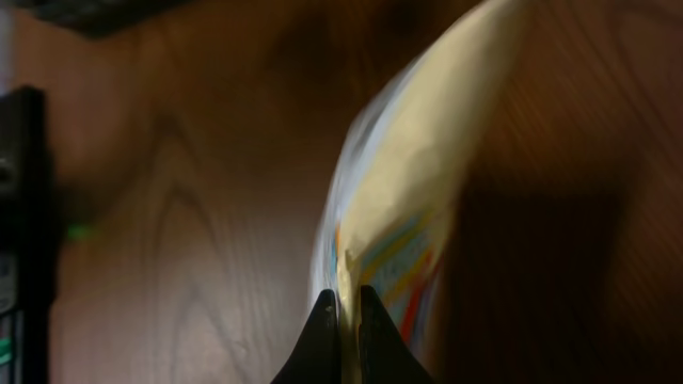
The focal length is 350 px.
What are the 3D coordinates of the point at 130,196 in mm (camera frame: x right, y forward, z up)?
(-227, 376, -7)

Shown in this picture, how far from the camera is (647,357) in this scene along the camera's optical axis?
0.758 ft

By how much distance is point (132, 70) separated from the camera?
44.1 centimetres

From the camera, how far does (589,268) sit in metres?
0.255

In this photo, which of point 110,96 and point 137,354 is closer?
point 137,354

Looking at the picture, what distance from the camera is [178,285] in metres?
0.329

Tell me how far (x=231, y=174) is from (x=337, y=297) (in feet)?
0.967

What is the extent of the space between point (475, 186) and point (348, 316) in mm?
249

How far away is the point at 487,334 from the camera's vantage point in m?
0.257

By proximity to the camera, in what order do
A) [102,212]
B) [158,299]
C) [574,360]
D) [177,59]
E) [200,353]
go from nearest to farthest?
[574,360], [200,353], [158,299], [102,212], [177,59]

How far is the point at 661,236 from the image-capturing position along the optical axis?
0.825 feet

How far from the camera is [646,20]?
1.007 feet

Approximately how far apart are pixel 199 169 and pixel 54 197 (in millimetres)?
191

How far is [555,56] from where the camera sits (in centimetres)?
31.5

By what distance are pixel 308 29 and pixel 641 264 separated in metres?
0.377

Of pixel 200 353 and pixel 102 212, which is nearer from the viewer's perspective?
pixel 200 353

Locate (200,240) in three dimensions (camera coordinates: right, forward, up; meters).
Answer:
(-0.136, 0.339, -0.049)
